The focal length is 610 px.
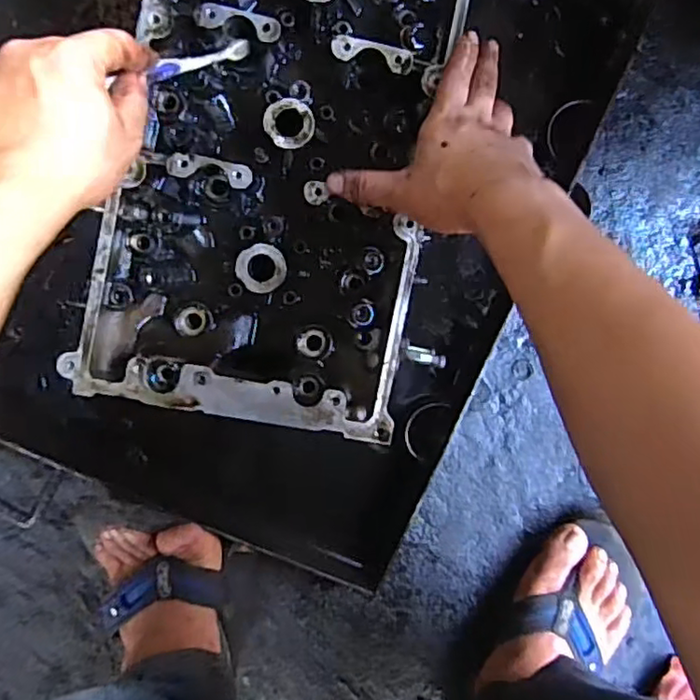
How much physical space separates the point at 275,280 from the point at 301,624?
0.355 m

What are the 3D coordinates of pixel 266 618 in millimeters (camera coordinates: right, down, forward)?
(-75, 246, 617)

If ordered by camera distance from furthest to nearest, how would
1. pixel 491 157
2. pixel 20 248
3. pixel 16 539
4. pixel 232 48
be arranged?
1. pixel 16 539
2. pixel 232 48
3. pixel 491 157
4. pixel 20 248

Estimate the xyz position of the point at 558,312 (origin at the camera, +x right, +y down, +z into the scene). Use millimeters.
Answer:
(99, -19, 282)

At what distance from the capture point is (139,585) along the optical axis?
1.782ft

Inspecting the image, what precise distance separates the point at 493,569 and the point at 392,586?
0.099m

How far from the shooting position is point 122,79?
37.2 cm

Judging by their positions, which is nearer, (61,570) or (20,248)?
(20,248)

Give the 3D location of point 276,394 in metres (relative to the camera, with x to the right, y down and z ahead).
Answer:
(-0.051, 0.029, 0.459)

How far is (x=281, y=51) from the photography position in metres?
0.451

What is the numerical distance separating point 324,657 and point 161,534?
221mm

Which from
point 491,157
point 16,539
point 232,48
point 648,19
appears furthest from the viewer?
point 16,539

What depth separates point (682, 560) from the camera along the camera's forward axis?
0.223 m

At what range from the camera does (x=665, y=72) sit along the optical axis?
0.531 m

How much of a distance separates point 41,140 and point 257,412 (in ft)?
0.762

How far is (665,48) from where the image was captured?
52.2cm

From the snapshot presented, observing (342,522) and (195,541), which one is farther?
(342,522)

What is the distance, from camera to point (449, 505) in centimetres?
60.3

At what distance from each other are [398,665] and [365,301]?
37.5 cm

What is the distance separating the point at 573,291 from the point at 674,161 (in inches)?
14.65

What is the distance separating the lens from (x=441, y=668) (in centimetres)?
62.6

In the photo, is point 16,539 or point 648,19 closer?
point 648,19

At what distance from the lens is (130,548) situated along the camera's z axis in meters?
0.542
